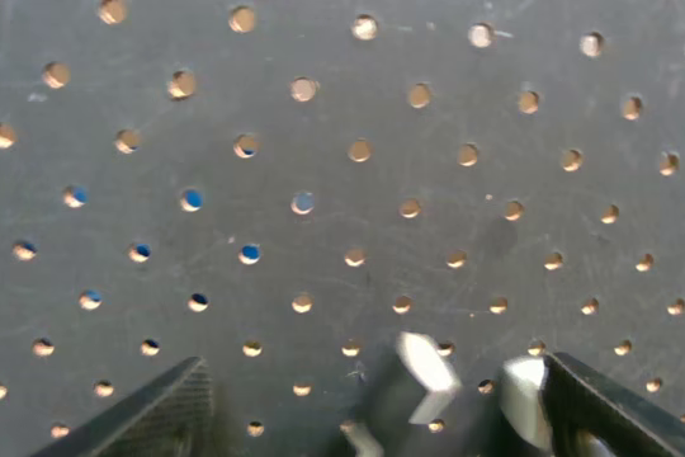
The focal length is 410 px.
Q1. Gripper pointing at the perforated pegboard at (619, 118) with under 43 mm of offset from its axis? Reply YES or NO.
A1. NO

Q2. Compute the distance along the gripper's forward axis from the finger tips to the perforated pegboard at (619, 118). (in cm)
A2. 3.5 cm

